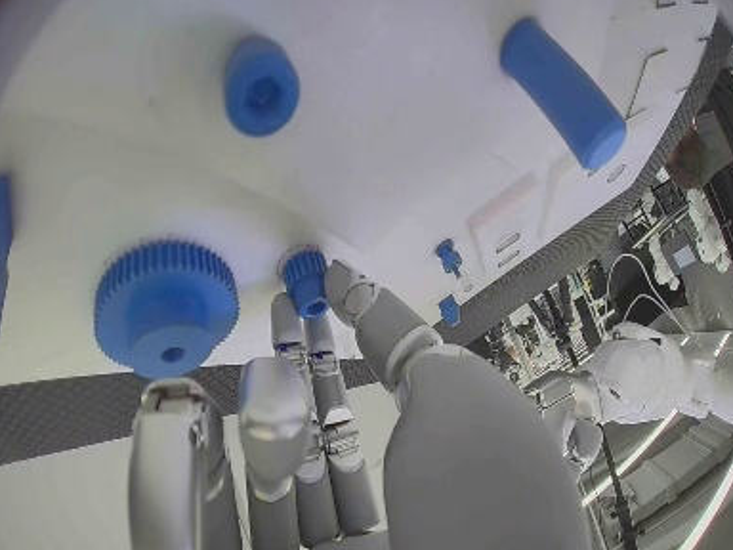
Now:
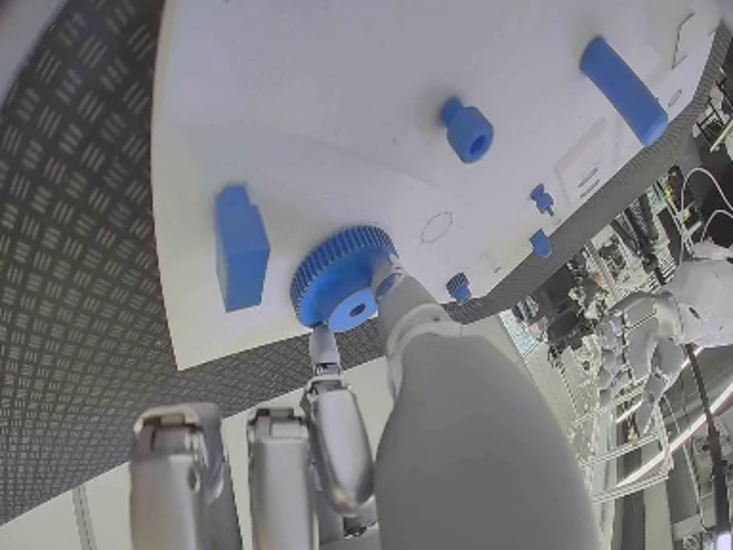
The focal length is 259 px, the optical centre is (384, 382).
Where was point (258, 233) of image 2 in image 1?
moved
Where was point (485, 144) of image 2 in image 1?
[286, 100]
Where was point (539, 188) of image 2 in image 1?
[447, 243]
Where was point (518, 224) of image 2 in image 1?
[421, 283]
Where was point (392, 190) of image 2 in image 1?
[210, 198]
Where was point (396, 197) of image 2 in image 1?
[219, 211]
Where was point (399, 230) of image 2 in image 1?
[237, 259]
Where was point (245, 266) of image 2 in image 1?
moved
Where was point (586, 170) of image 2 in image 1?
[507, 233]
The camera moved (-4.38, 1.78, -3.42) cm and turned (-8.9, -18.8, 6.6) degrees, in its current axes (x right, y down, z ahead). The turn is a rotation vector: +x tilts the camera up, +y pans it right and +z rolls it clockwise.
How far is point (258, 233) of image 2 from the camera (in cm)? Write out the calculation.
Same point in image 1: it moved, so can't triangulate
Depth by eye ~ 6.5 cm
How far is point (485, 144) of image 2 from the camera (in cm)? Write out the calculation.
Same point in image 1: (286, 100)
Lens distortion: too large to triangulate
Depth by eye ~ 6.6 cm
